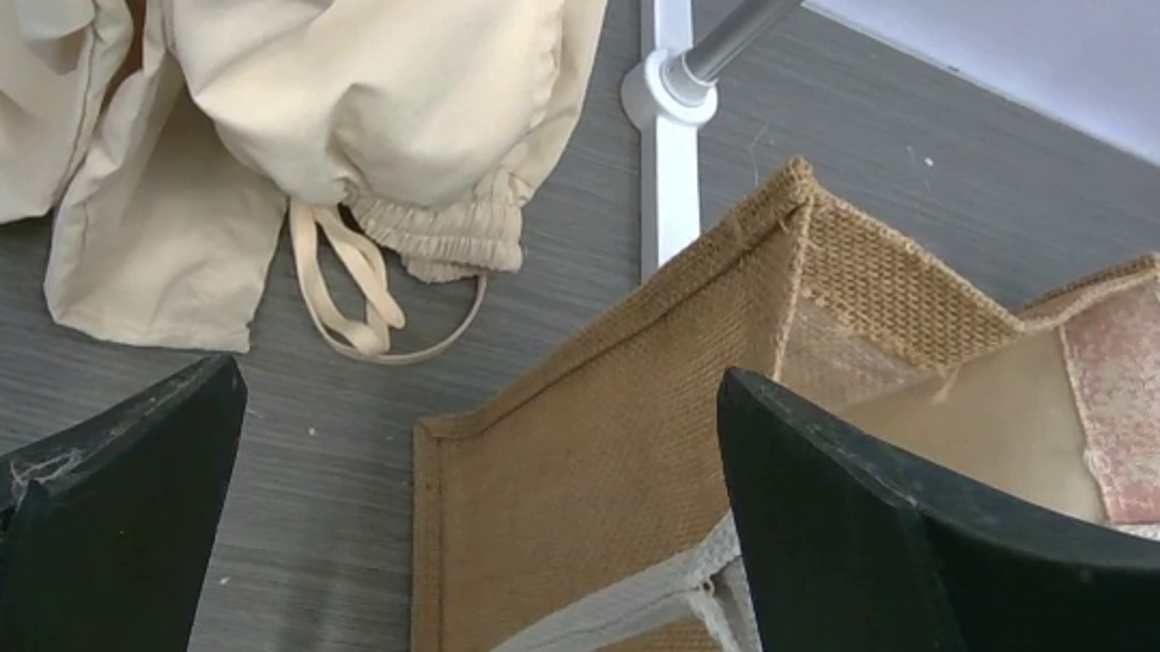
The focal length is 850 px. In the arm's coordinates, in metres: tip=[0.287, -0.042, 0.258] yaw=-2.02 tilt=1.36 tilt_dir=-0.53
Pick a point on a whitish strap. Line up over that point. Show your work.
Whitish strap: pixel (702, 584)
Spot straight below the gripper: (266, 567)
Gap right in the image ≈ 0.050 m
Gap up in the image ≈ -0.030 m
Image right, in the arm's axes = (cos(yaw), sin(yaw)) = (cos(-2.02), sin(-2.02)) = (-0.434, -0.901)
Image up, in the arm's axes = (-sin(yaw), cos(yaw)) = (0.901, -0.434)
Move = gap right · image right + gap up · image up = 0.050 · (-0.434, -0.901) + (-0.030) · (0.901, -0.434) = (-0.049, -0.032) m
Target = tip + move = (0.287, -0.042) + (-0.049, -0.032) = (0.238, -0.074) m
Length of the move = √((-0.049)² + (-0.032)²) = 0.059 m
Already lined up (within 0.02 m)? 0.059 ≥ 0.02, so no
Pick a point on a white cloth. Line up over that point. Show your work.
White cloth: pixel (177, 1)
Spot straight below the gripper: (266, 567)
Gap right in the image ≈ -0.069 m
Gap up in the image ≈ 0.133 m
Image right, in the arm's axes = (cos(yaw), sin(yaw)) = (cos(-2.02), sin(-2.02)) = (-0.434, -0.901)
Image up, in the arm's axes = (-sin(yaw), cos(yaw)) = (0.901, -0.434)
Move = gap right · image right + gap up · image up = -0.069 · (-0.434, -0.901) + 0.133 · (0.901, -0.434) = (0.150, 0.004) m
Target = tip + move = (0.287, -0.042) + (0.150, 0.004) = (0.437, -0.038) m
Length of the move = √(0.150² + 0.004²) = 0.150 m
Already lined up (within 0.02 m)? 0.150 ≥ 0.02, so no
